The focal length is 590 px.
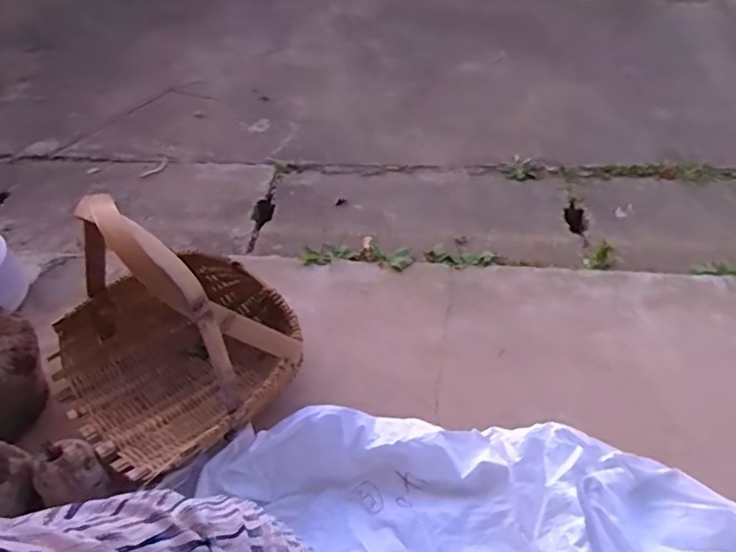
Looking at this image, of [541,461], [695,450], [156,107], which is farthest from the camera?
[156,107]

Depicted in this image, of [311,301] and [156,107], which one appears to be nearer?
[311,301]

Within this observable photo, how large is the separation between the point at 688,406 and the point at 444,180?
863 millimetres

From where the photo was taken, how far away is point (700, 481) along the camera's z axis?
971mm

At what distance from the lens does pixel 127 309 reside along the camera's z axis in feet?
3.62

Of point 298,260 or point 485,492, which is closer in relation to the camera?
point 485,492

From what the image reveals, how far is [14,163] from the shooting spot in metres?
1.75

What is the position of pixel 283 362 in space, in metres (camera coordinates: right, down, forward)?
(-0.134, 0.136, 0.926)

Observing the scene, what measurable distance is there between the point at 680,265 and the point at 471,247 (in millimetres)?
459

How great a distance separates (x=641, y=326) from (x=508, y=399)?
0.33 meters

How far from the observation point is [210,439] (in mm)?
859

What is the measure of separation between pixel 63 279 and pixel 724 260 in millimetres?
1515

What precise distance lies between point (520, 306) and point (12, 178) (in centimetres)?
141.8

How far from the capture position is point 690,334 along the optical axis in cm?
120.0

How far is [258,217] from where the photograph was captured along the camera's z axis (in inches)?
61.90

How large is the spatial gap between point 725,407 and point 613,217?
0.62 m

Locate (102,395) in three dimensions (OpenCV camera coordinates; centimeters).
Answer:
(-47.4, 21.3, 103.0)

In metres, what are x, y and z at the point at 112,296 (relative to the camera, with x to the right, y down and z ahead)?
(-0.469, 0.037, 1.060)

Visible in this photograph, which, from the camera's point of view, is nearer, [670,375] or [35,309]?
[670,375]

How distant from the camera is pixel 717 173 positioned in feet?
5.56

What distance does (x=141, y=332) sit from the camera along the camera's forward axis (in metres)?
1.15

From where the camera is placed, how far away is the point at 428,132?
1.93 m

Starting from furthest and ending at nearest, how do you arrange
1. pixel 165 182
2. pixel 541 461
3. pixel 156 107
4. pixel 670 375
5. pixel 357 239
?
pixel 156 107 > pixel 165 182 > pixel 357 239 > pixel 670 375 > pixel 541 461
